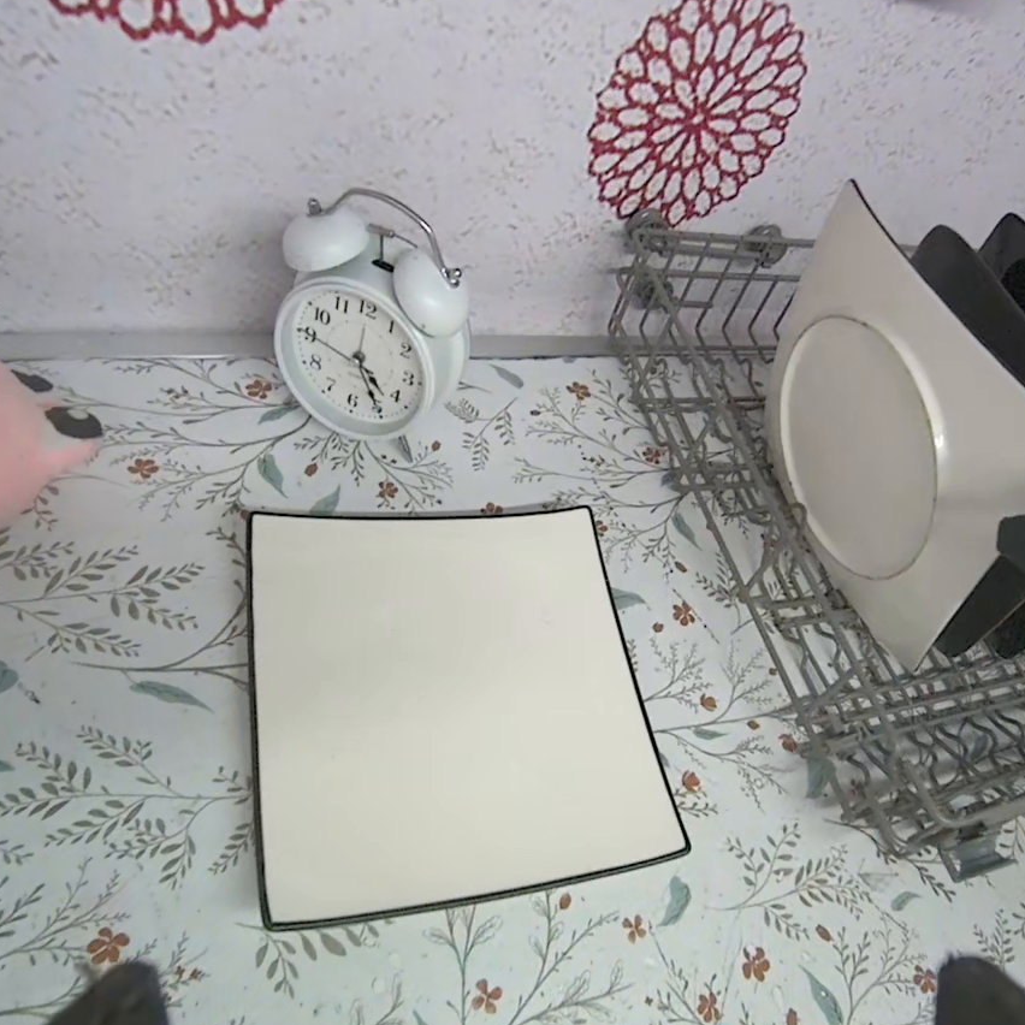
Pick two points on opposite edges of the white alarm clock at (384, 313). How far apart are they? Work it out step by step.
Real size: about 11.6 cm
Endpoints: (278, 313), (466, 313)
Size in the image = 466 - 278 = 188 px
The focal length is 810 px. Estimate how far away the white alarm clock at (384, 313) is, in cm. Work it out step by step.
Distance from the camera = focal length * real size / size in the image = 810 * 11.6 / 188 = 50.0 cm
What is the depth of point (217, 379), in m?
0.534
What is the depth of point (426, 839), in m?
0.409
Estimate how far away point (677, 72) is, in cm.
56.0
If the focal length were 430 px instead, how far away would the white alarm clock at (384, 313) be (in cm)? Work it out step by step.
Distance from the camera = focal length * real size / size in the image = 430 * 11.6 / 188 = 26.5 cm
